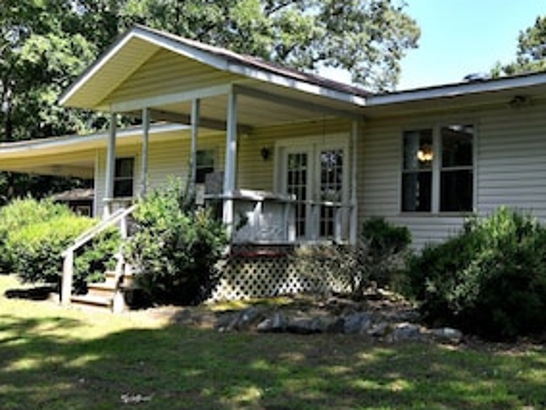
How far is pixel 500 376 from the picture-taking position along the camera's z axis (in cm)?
481

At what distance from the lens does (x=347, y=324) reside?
6988 mm

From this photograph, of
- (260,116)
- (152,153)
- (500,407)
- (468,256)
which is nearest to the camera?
(500,407)

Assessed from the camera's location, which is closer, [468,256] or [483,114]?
[468,256]

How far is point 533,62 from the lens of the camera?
102 ft

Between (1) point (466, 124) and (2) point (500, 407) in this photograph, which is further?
(1) point (466, 124)

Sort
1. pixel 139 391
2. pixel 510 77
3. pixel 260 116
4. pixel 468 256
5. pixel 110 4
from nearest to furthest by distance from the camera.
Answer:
pixel 139 391, pixel 468 256, pixel 510 77, pixel 260 116, pixel 110 4

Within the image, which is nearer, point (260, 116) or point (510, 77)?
point (510, 77)

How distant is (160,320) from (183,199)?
1.87 m

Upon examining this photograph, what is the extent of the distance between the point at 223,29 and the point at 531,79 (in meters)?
16.5

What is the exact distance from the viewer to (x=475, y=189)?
379 inches

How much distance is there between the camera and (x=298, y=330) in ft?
23.1

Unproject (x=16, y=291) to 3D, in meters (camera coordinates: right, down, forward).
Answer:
(-4.03, 1.39, 11.43)

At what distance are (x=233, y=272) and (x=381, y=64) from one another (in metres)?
20.6

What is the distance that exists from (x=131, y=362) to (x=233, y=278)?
379 centimetres

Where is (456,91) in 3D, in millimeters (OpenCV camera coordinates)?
(2678, -1657, 9032)

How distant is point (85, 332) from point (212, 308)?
176 cm

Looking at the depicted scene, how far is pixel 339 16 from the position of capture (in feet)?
89.4

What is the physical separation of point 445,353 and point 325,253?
432 centimetres

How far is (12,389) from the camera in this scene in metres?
5.13

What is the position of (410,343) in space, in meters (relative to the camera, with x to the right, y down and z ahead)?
(1.37, 1.37, 6.22)

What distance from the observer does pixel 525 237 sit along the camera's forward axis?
630 cm

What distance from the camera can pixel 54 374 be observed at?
5.60 meters
